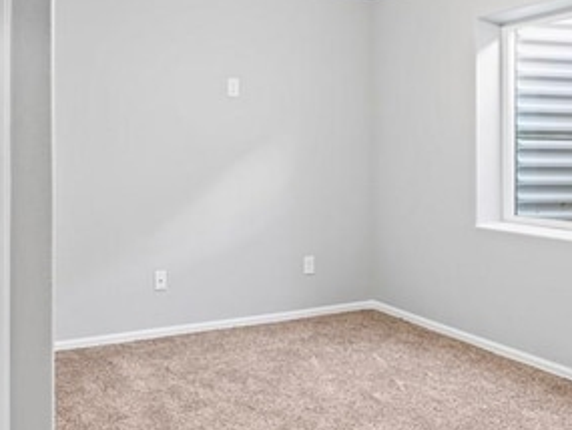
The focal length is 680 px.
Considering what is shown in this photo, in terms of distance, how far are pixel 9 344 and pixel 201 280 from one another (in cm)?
223

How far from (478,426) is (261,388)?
3.22ft

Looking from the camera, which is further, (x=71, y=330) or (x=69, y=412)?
(x=71, y=330)

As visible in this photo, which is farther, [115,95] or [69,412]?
[115,95]

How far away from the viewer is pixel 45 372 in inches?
83.8

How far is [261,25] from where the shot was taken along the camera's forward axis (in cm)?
436

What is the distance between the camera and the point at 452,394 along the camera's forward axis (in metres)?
3.28

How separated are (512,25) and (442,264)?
1487mm

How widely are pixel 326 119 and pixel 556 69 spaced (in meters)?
1.48

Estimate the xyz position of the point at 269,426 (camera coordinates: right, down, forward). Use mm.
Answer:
(-74, 863, 2860)

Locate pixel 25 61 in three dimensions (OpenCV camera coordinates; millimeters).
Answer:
(-808, -475, 2004)

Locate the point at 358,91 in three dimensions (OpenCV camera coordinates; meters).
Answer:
(0.50, -0.88, 4.78)

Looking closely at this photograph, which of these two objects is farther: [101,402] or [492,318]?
[492,318]

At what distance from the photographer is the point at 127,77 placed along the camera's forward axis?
12.9 feet

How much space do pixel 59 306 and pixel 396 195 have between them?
7.54 ft

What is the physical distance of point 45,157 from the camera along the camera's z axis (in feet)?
6.79

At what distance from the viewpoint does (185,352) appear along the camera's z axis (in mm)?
3830

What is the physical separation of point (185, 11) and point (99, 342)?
2.07 meters

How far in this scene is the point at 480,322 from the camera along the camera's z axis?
405 cm

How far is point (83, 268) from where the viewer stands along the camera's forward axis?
153 inches

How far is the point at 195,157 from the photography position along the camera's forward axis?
4.19 metres
